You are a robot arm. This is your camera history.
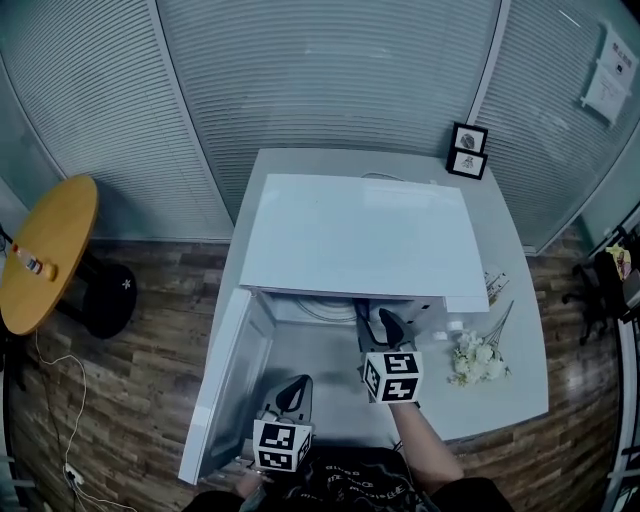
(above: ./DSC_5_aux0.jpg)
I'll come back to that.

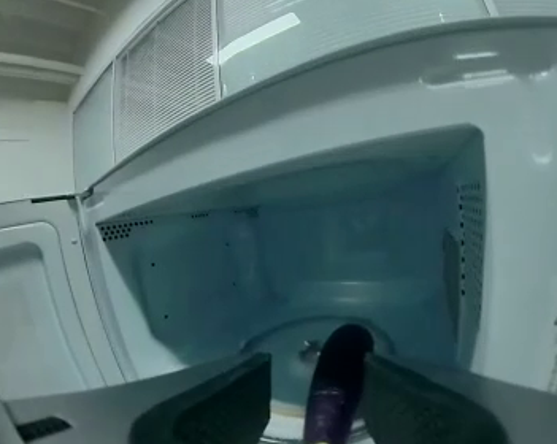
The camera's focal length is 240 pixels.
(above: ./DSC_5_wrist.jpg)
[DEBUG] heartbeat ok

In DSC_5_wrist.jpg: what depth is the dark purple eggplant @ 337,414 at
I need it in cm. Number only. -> 10.8
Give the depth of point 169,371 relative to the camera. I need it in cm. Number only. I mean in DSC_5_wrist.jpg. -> 23.5
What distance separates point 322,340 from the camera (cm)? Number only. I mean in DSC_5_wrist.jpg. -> 25.3
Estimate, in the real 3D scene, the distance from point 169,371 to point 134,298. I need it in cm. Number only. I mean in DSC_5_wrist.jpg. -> 9.4
